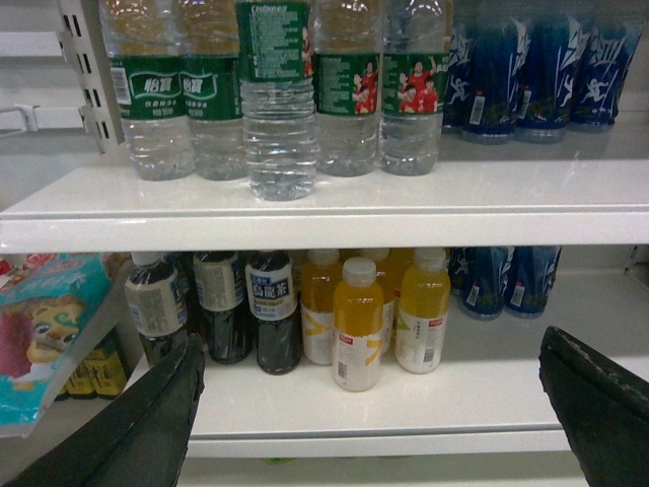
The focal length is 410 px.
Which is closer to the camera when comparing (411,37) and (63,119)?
(411,37)

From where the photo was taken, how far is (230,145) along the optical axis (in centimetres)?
39.8

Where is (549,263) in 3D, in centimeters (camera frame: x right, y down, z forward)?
(34.6, 1.8, 63.9)

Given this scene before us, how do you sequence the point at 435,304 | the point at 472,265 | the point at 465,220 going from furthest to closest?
the point at 472,265
the point at 435,304
the point at 465,220

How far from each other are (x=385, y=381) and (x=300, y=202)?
0.319m

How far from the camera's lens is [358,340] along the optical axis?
0.495 m

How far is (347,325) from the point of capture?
1.617 feet

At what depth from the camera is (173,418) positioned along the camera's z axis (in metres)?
0.083

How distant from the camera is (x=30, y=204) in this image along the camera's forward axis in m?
0.364

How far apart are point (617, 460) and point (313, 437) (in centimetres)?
47.0

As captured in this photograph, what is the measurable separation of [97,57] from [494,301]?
2.397 ft

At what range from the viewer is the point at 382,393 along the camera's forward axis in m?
0.545

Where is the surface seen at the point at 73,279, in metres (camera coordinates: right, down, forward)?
(-0.383, 0.041, 0.599)

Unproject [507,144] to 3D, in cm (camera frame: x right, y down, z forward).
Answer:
(23.6, -14.4, 53.9)

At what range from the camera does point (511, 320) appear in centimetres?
68.5

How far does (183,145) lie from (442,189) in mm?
263

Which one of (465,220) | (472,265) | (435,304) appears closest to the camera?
(465,220)

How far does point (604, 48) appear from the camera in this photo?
1.776 feet

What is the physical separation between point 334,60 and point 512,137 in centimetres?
30.5

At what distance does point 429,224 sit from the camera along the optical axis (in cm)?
34.7

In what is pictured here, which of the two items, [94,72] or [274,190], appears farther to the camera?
[94,72]

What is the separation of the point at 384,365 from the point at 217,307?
0.251 meters
